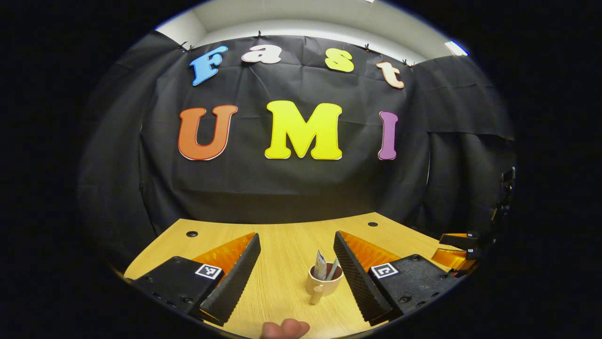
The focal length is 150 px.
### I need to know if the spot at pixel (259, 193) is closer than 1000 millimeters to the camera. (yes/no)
yes

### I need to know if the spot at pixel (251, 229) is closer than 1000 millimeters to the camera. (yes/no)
yes

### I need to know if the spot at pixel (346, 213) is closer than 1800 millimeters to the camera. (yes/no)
yes

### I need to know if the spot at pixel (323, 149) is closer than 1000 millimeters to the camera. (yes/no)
yes

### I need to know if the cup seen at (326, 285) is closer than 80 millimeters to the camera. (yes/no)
no

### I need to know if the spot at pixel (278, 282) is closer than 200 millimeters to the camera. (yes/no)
no

